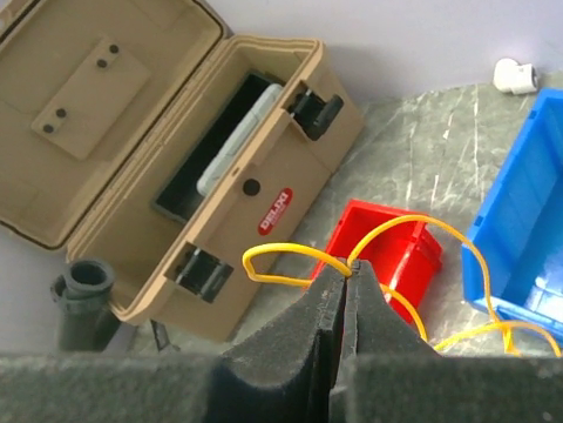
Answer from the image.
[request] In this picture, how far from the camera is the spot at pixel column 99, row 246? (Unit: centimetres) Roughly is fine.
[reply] 82 cm
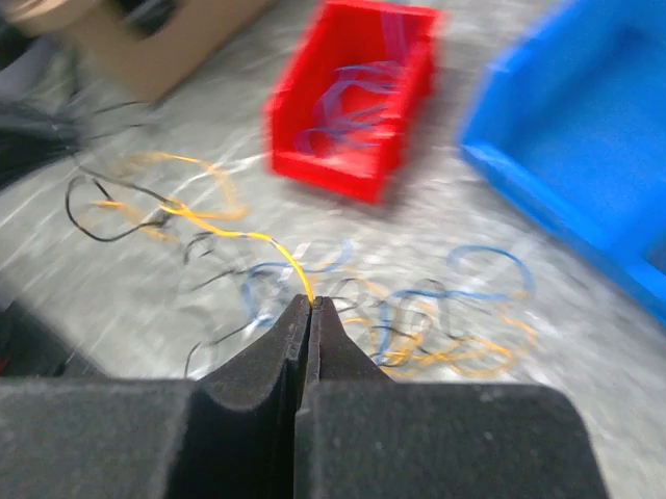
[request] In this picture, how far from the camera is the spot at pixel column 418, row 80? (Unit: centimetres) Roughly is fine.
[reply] 41 cm
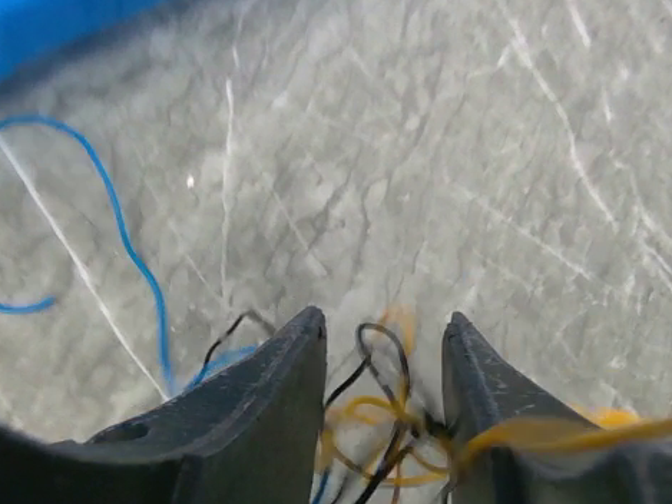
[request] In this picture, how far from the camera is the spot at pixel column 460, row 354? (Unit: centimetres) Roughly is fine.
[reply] 11 cm
